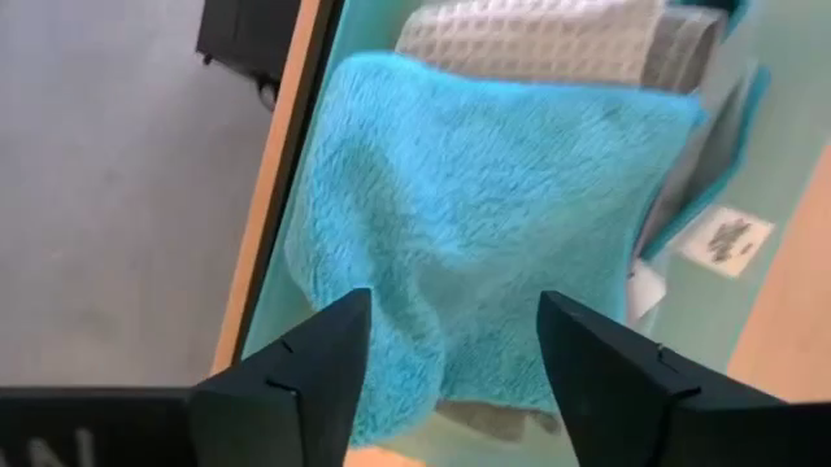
| EE-frame delta to the teal towel seen at (x=481, y=182) | 13 mm right, 21 mm up and 60 mm forward |
| fingertip-to-small white tag seen at (x=722, y=245) distance | 187 mm |
